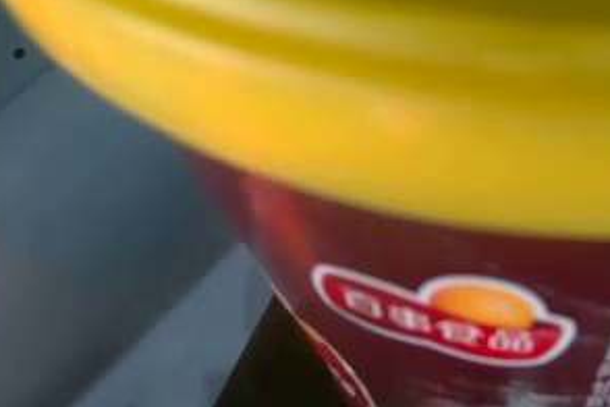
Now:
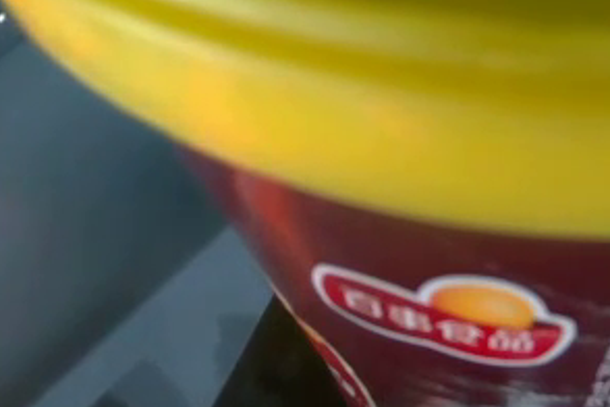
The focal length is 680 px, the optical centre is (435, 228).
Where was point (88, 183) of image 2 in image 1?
[71, 238]
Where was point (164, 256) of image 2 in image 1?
[148, 304]
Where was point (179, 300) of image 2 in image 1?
[163, 345]
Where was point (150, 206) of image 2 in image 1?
[132, 257]
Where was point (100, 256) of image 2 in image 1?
[85, 307]
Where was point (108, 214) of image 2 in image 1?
[92, 267]
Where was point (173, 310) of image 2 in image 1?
[158, 355]
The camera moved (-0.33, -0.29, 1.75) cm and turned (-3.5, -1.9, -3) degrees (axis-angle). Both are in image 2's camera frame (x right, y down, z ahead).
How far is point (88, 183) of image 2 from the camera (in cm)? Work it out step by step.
Same point in image 1: (71, 238)
Lens distortion: small
Without the rotation = (71, 238) rotated by (3.5, 1.9, 3) degrees = (100, 178)
Parallax in x = 100 - 88 = 12 px
Pixels from centre = 100 - 435 = -335 px
Depth = (focal length × move right - pixels from centre × move ahead) / parallax = (680 × (-0.33) - (-335) × 1.75) / 12 = (-224.4 - (-586.25)) / 12 = 361.85 / 12 = 30.2 cm
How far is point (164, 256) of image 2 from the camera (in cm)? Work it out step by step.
Same point in image 1: (148, 304)
Lens distortion: small
Without the rotation = (148, 304) rotated by (3.5, 1.9, 3) degrees = (173, 247)
Parallax in x = 173 - 164 = 9 px, too small to triangulate
Estimated depth ≈ 28.3 cm
